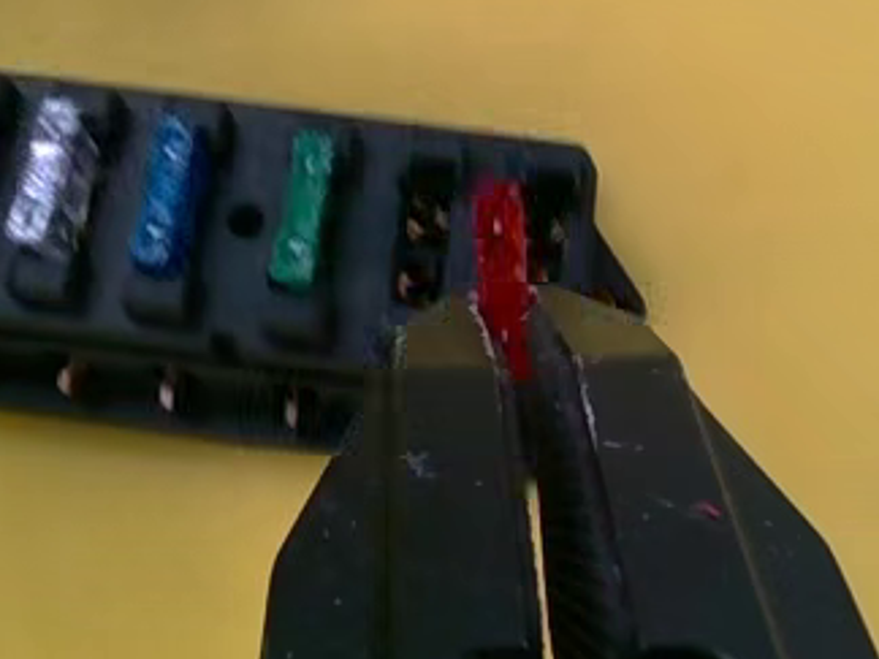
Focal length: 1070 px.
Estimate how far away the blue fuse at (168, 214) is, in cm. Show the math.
Physical size ≈ 2.0 cm
Endpoints: (156, 274), (187, 126)
Apparent size = √((187 - 156)² + (274 - 126)²) = 151 px
Distance = focal length × physical size / apparent size = 1070 × 2.0 / 151 = 14.2 cm
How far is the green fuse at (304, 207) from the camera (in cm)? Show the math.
Physical size ≈ 2.1 cm
Endpoints: (291, 288), (317, 130)
Apparent size = √((317 - 291)² + (288 - 130)²) = 160 px
Distance = focal length × physical size / apparent size = 1070 × 2.1 / 160 = 14.0 cm
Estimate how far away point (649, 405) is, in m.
0.07
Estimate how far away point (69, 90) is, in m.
0.14
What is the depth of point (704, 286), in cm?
16.8
